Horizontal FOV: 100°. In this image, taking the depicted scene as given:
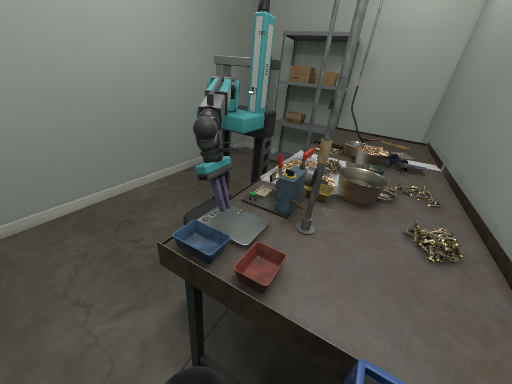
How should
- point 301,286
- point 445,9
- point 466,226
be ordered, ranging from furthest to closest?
point 445,9 → point 466,226 → point 301,286

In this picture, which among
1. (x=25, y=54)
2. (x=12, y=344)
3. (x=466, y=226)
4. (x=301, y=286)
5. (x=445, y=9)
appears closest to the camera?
(x=301, y=286)

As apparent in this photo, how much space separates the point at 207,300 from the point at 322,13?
3.656 meters

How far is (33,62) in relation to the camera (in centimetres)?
150.1

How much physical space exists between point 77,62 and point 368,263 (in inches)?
93.88

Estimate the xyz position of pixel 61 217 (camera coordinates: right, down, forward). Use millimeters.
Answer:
(-1711, 224, 1907)

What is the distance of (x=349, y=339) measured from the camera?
1.577 feet

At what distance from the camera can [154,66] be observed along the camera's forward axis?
2246 millimetres

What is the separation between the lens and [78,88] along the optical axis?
5.774 ft

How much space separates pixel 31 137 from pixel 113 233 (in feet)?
2.990

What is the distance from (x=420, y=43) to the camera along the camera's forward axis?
2.561 m

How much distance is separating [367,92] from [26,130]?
142.79 inches

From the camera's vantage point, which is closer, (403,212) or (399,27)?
(403,212)

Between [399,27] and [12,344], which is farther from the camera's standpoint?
[399,27]

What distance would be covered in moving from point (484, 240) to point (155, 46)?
2.868 meters

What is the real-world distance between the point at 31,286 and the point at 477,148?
2.816m

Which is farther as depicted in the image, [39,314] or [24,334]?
[39,314]

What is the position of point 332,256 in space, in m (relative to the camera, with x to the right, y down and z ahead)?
(0.249, 0.210, 0.707)

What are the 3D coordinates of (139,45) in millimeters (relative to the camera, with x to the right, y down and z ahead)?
(-1106, -1391, 2059)

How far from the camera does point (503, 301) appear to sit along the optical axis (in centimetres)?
61.2

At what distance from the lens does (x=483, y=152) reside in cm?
120.9

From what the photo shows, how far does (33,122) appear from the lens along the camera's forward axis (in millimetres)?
1593

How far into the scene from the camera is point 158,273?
4.884ft
